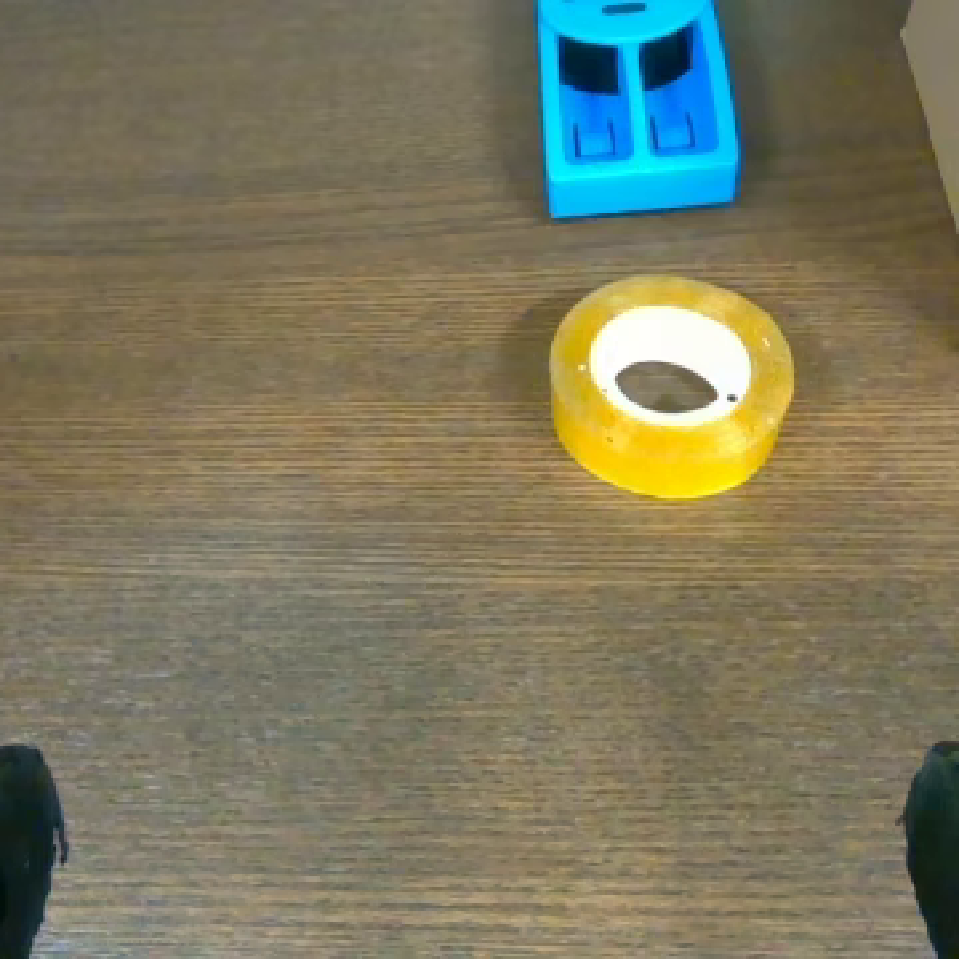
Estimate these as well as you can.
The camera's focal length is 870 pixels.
<question>How wide is the yellow tape roll near (677, 320), for grasping purposes in centimeters? Roughly is fine. Tell me briefly.</question>
<answer>Something like 6 cm.</answer>
<question>Please tell me the depth of the yellow tape roll near (677, 320) as seen from the camera. Measure in centimeters. Roughly is fine. Tell me briefly.</question>
<answer>I'd estimate 21 cm.</answer>
